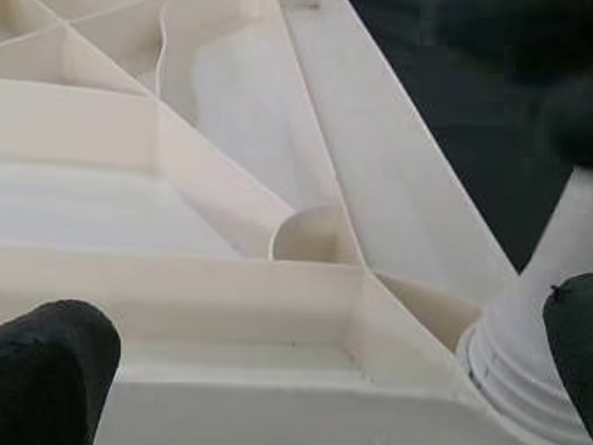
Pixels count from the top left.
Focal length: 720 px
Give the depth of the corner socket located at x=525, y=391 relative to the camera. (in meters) about 0.178 meters
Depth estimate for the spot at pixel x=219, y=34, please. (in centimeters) about 46.9 centimeters
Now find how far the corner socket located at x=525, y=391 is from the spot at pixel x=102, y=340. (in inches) about 4.7 inches
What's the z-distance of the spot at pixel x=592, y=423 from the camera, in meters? about 0.088 meters
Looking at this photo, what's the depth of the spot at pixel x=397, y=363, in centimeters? about 21.1 centimeters
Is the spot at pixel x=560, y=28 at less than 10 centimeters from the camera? no
